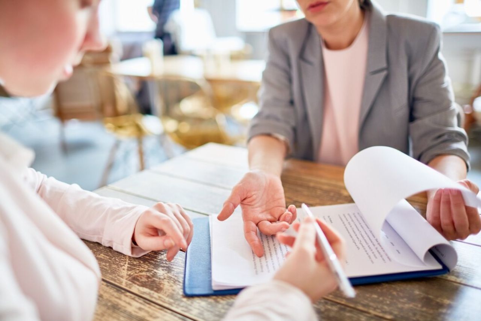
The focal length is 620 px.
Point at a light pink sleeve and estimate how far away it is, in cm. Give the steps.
Pixel: (90, 212)
Endpoints: (24, 176), (148, 251)
Apparent span = √((148 − 24)² + (251 − 176)²) = 145 px
Actual span ≈ 21.4 cm
Depth = focal length × actual span / apparent span = 620 × 21.4 / 145 = 91.5 cm
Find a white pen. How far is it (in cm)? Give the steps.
Pixel: (331, 257)
Endpoints: (302, 203), (350, 296)
Apparent span = √((350 − 302)² + (296 − 203)²) = 105 px
Actual span ≈ 11.7 cm
Depth = focal length × actual span / apparent span = 620 × 11.7 / 105 = 69.1 cm
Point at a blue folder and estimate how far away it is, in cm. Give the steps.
Pixel: (203, 267)
Endpoints: (185, 263), (447, 271)
Apparent span = √((447 − 185)² + (271 − 263)²) = 262 px
Actual span ≈ 34.9 cm
Depth = focal length × actual span / apparent span = 620 × 34.9 / 262 = 82.6 cm
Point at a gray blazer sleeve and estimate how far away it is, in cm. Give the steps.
Pixel: (434, 106)
Endpoints: (432, 27), (439, 154)
Apparent span = √((439 − 432)² + (154 − 27)²) = 127 px
Actual span ≈ 25.0 cm
Depth = focal length × actual span / apparent span = 620 × 25.0 / 127 = 122.0 cm
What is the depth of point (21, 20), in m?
0.656
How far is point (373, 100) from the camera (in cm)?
128.9
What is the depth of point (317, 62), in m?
1.342
